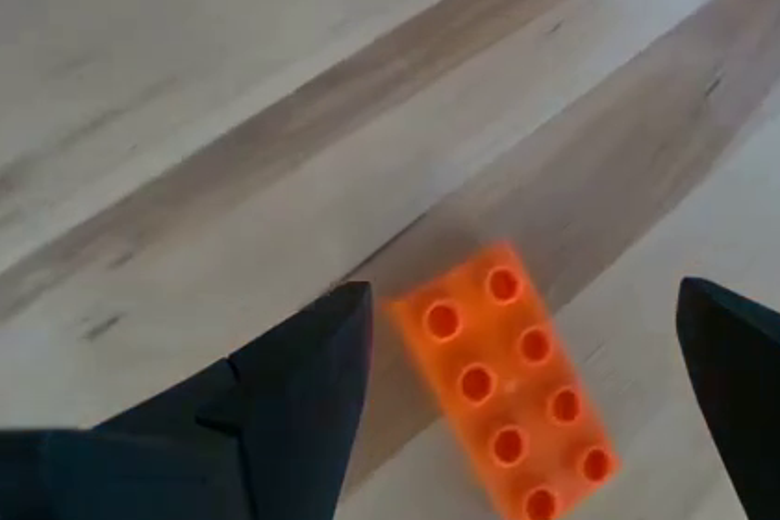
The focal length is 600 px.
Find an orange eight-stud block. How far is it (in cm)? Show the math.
Position in the image: (473, 319)
Opposite edges: (453, 423), (568, 359)
Span in pixels = √((568 - 453)² + (423 - 359)²) = 132 px
True span ≈ 3.1 cm
Depth = focal length · true span / span in pixels = 600 · 3.1 / 132 = 14.1 cm
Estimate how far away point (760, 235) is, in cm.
19.5
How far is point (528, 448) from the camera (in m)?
0.14
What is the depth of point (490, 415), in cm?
13.8
